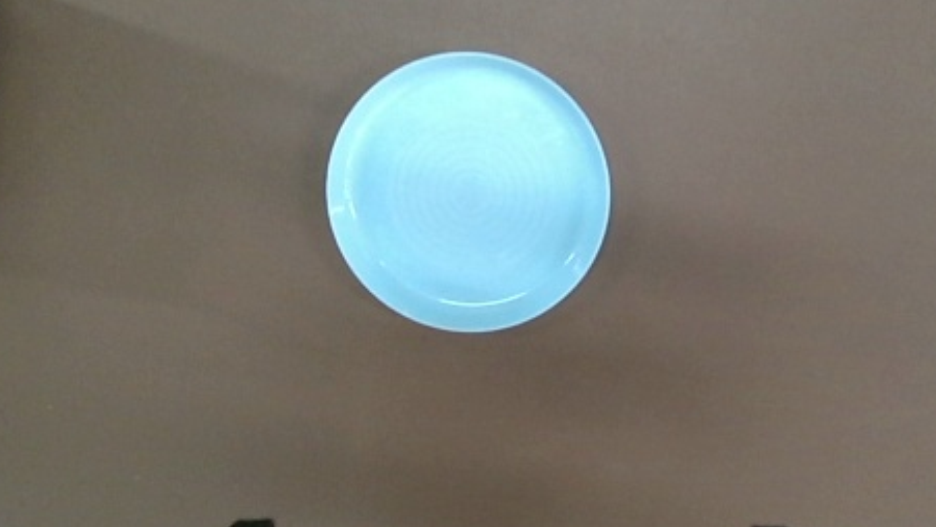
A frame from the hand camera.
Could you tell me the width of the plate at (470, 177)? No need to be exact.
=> Roughly 19 cm.
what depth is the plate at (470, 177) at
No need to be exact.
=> 54 cm or so.
